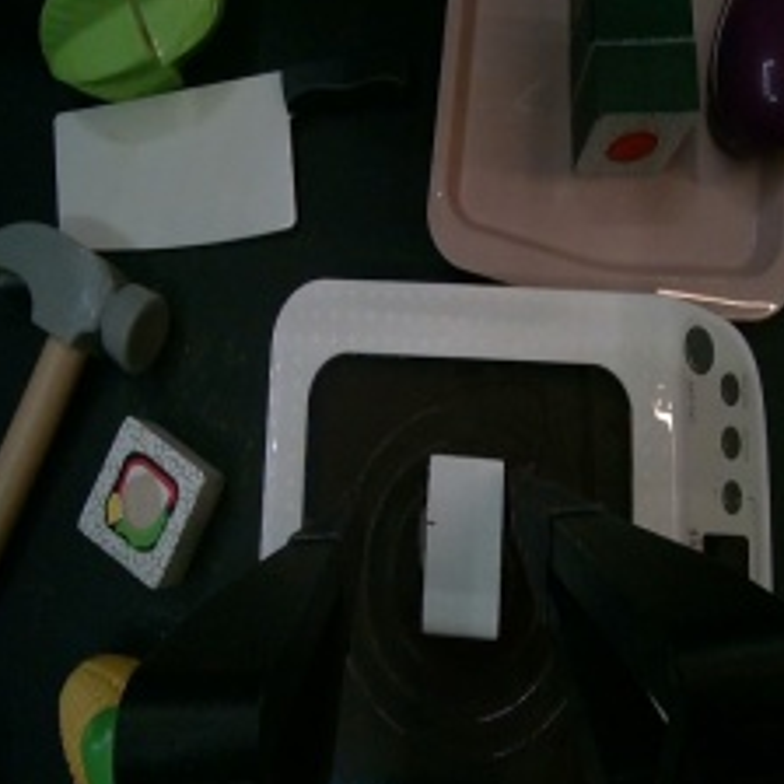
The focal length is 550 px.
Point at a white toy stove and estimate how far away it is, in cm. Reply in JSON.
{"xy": [677, 355], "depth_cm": 18.5}
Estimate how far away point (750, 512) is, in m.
0.19
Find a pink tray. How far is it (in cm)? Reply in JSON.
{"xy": [505, 183], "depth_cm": 22.6}
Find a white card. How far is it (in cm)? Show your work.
Location: (183, 162)
Opposite edges: (57, 192), (291, 149)
Apparent size = √((291 - 57)² + (192 - 149)²) = 238 px
Physical size ≈ 10.3 cm
Depth = focal length · physical size / apparent size = 550 · 10.3 / 238 = 23.8 cm
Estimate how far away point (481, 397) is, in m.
0.19
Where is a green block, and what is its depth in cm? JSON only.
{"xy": [635, 75], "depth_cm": 19.7}
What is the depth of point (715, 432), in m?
0.19
